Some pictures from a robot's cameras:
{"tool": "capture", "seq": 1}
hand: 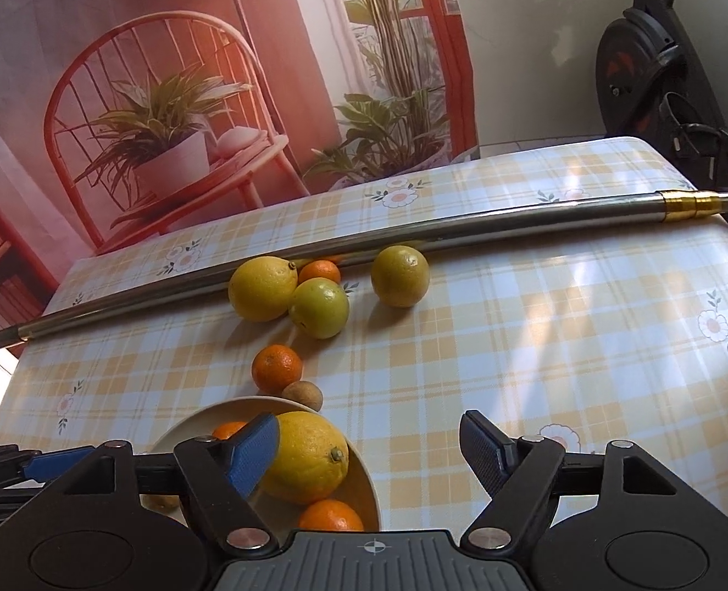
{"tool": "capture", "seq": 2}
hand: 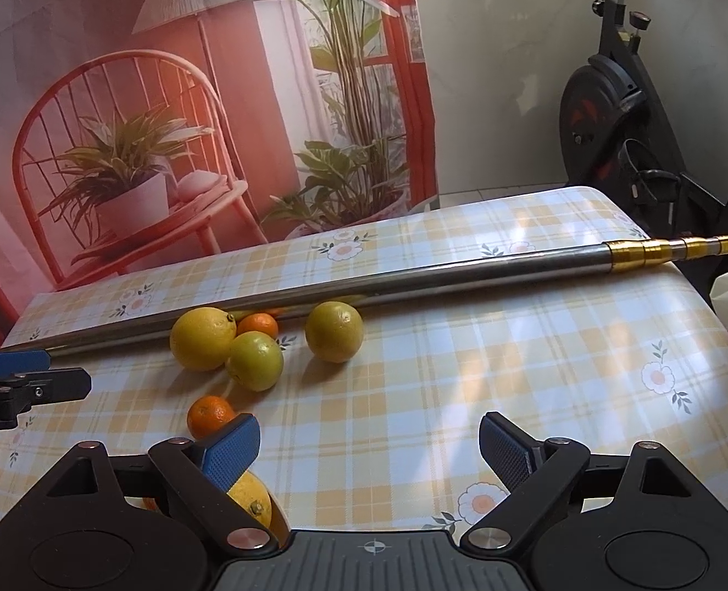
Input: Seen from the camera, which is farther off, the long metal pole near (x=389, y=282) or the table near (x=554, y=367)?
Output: the long metal pole
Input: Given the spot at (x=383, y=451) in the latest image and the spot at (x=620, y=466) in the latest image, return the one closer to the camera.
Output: the spot at (x=620, y=466) in the latest image
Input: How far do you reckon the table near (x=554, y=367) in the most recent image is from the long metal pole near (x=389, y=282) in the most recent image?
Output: 15.3 centimeters
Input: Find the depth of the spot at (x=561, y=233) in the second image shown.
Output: 40.2 centimeters
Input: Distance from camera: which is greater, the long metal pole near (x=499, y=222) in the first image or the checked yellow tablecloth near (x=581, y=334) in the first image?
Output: the long metal pole
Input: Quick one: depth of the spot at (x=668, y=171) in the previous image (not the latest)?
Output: 36.5 centimeters
